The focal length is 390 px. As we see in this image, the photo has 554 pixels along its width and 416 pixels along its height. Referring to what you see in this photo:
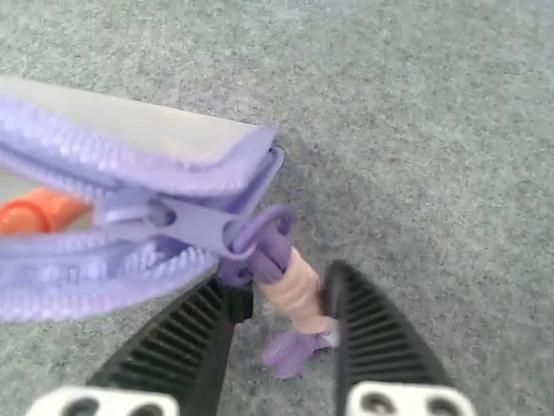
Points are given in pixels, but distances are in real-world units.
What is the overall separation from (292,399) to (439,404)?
0.139 m

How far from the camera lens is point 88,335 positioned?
213 millimetres

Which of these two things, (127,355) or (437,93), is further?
(437,93)

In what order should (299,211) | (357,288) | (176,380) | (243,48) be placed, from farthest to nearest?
(243,48) > (299,211) > (357,288) > (176,380)

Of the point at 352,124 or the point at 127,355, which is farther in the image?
the point at 352,124

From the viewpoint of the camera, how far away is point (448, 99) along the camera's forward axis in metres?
0.268

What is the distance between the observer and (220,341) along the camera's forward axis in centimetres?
10.5

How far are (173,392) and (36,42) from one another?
334mm

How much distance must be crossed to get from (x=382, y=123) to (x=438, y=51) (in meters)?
0.078

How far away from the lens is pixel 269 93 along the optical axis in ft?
0.909

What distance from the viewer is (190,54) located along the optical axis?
0.296 meters

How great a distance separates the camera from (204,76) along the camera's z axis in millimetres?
286

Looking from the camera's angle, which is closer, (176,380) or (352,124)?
(176,380)

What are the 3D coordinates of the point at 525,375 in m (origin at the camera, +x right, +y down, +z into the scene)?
(0.120, 0.083, 0.195)

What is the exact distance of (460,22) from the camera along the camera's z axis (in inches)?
11.70

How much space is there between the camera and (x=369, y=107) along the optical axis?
26.8cm

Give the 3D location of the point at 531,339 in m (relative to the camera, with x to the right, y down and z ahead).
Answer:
(0.127, 0.067, 0.201)

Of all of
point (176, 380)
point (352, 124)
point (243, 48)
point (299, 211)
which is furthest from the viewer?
point (243, 48)

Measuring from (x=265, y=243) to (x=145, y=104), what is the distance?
0.207 meters

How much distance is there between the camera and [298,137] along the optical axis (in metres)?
0.260

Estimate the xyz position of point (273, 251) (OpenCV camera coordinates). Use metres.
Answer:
(-0.004, 0.012, 0.113)

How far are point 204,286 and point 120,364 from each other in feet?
0.116

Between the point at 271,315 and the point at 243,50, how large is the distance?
197mm
